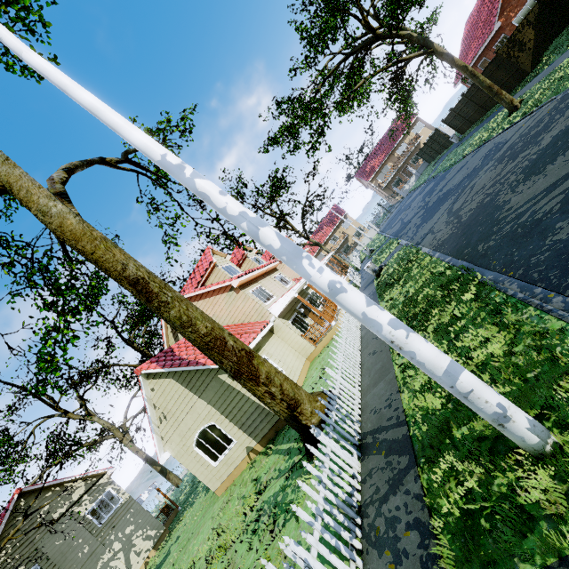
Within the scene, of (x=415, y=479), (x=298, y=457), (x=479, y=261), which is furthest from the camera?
(x=298, y=457)

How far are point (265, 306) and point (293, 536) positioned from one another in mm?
11896

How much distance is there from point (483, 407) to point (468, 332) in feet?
9.40

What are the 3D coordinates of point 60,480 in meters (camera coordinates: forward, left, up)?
(19.59, 15.40, -13.50)

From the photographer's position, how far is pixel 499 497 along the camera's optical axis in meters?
2.87

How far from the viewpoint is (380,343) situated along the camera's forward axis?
8672 millimetres

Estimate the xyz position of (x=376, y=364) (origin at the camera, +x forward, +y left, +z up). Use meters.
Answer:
(7.84, -2.53, -2.22)

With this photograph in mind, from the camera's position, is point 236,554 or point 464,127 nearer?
point 236,554

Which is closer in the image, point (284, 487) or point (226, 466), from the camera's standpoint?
point (284, 487)

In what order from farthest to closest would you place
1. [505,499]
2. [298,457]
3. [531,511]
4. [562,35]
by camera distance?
[562,35], [298,457], [505,499], [531,511]

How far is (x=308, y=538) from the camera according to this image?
140 inches

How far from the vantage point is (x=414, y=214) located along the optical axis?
2192cm

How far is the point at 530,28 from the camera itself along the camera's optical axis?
16703 mm

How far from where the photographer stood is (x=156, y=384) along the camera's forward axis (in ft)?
43.3

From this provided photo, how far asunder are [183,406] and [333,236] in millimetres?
49496

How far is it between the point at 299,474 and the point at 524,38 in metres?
25.7

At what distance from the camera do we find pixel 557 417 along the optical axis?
2.85 meters

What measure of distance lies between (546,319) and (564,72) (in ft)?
44.4

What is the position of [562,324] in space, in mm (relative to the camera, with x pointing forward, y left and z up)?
(3611, -3527, -513)

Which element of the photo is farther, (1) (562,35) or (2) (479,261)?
(1) (562,35)

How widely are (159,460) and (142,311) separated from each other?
22.8 meters

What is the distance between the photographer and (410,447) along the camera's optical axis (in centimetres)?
437

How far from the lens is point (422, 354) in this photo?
9.32 feet
